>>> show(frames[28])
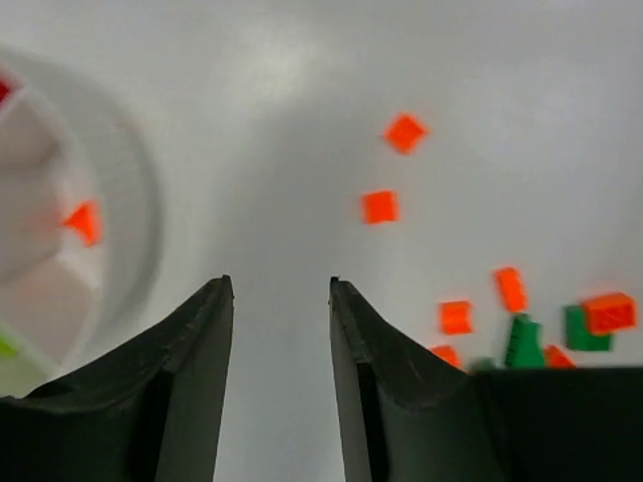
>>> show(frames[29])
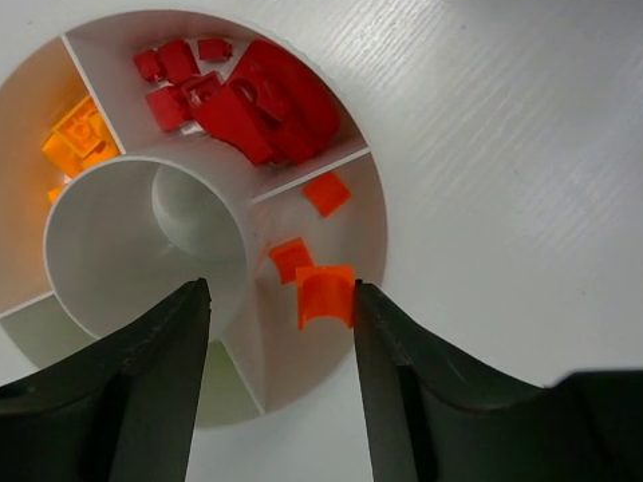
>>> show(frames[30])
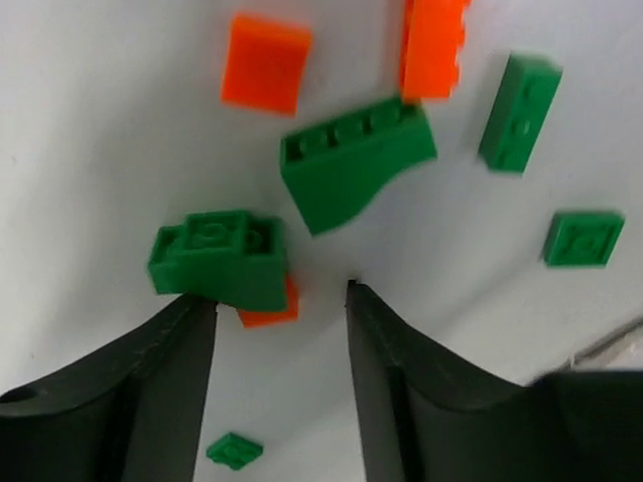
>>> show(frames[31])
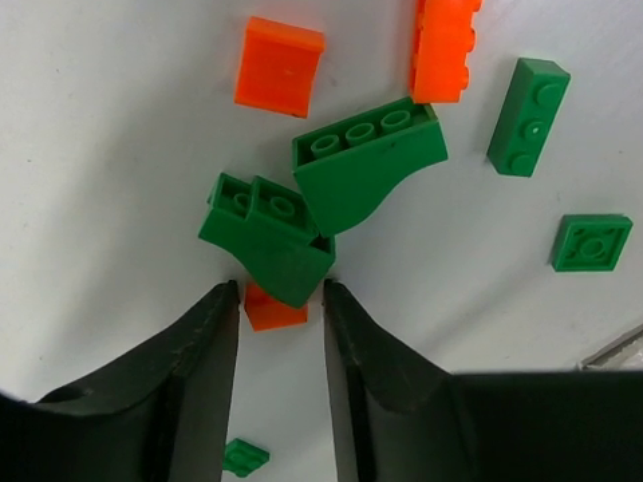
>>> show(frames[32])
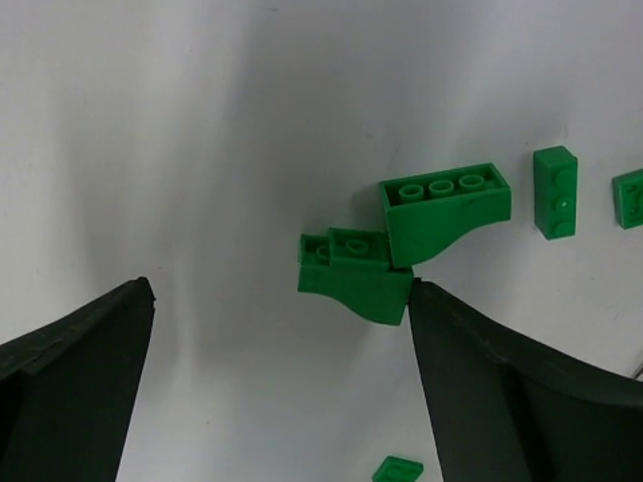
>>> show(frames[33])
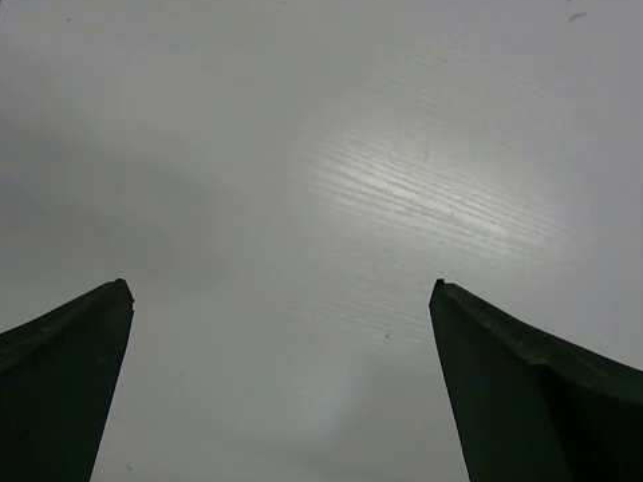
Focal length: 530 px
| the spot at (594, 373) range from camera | 8.2cm |
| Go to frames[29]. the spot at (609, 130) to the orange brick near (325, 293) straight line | 18.1cm |
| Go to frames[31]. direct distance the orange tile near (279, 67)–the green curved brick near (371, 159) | 2.7cm |
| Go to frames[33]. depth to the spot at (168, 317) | 35.1cm |
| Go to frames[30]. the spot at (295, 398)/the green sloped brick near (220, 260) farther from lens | The spot at (295, 398) |
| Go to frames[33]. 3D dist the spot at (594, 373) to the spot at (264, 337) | 29.9cm |
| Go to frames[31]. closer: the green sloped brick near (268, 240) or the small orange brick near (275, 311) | The green sloped brick |
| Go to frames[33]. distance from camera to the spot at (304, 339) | 37.0cm |
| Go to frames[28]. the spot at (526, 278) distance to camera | 29.3cm |
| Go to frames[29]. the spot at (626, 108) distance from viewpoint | 24.9cm |
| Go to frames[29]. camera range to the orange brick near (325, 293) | 15.5cm |
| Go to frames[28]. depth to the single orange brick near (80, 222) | 24.3cm |
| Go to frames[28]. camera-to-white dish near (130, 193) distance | 22.4cm |
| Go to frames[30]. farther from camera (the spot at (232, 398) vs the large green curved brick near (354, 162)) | The spot at (232, 398) |
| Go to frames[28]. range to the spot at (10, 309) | 19.6cm |
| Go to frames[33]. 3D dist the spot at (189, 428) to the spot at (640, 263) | 35.8cm |
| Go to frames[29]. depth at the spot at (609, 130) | 25.2cm |
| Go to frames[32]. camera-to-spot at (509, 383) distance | 8.1cm |
